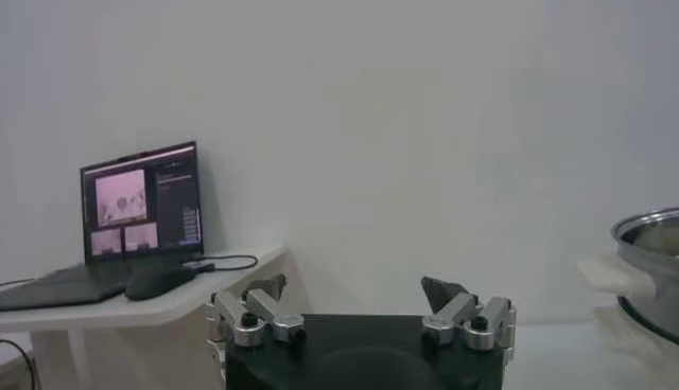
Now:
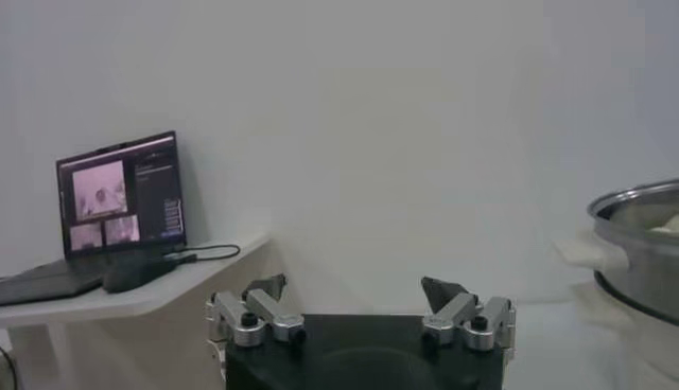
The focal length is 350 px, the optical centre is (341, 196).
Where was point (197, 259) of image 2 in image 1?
[215, 268]
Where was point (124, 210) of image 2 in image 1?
[144, 217]
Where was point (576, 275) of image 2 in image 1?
[598, 298]
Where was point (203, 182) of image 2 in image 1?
[221, 192]
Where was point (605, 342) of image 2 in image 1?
[627, 367]
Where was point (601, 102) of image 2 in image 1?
[622, 120]
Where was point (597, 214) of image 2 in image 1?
[621, 237]
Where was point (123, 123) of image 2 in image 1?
[145, 132]
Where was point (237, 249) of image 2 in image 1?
[254, 260]
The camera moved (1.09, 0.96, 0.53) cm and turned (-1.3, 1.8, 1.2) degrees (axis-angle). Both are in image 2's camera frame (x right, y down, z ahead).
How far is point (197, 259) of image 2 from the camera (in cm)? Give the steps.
Match in image 1: (215, 268)
Lens distortion: small
Corrected for the turn = (215, 268) rotated by (1.3, -1.8, -1.2) degrees = (205, 263)
Shift in x = 205 − 197 = 8 px, too small to triangulate
Depth by eye ≈ 59.9 cm
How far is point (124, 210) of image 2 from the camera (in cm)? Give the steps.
Match in image 1: (144, 217)
Lens distortion: small
Corrected for the turn = (144, 217) rotated by (1.3, -1.8, -1.2) degrees = (130, 214)
Shift in x = 130 − 124 = 6 px, too small to triangulate
Depth by eye ≈ 80.4 cm
